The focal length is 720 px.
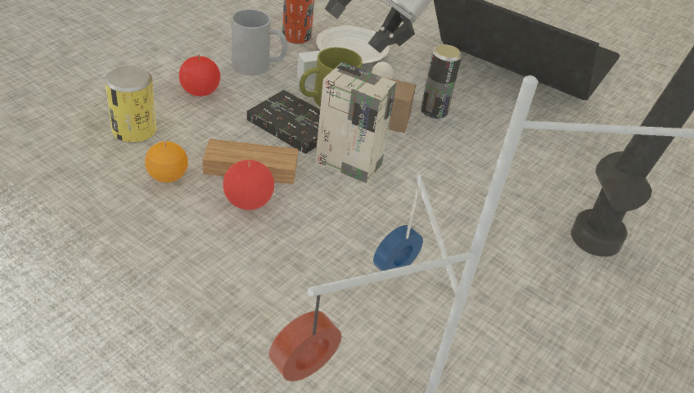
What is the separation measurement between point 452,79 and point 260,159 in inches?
15.21

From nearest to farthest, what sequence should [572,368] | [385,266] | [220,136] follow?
[385,266] < [572,368] < [220,136]

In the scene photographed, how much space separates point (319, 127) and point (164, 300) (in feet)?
1.255

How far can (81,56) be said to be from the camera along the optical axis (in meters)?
1.390

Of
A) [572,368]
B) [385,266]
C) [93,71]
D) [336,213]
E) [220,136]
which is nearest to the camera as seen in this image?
[385,266]

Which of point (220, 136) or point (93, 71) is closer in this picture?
point (220, 136)

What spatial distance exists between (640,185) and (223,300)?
0.612m

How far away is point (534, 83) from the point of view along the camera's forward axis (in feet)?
1.693

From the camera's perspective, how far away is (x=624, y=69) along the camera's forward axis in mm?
1575

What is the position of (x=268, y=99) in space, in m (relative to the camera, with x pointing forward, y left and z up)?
(1.310, 0.143, 0.177)

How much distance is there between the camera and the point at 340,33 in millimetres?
1533

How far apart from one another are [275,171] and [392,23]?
0.387 meters

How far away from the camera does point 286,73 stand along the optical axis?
1421mm

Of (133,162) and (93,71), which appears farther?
(93,71)

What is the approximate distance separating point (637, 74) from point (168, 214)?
1.061m

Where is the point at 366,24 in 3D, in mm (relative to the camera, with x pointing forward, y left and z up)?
(1602, -43, 383)

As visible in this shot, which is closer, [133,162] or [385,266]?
[385,266]

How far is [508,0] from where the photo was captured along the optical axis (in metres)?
1.772

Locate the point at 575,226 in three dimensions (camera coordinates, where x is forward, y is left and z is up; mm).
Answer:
(1131, -360, -47)

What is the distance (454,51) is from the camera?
1.286m

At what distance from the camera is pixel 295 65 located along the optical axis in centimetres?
144.7

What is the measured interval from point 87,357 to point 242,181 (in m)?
0.330

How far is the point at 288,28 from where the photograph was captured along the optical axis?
1.484 metres
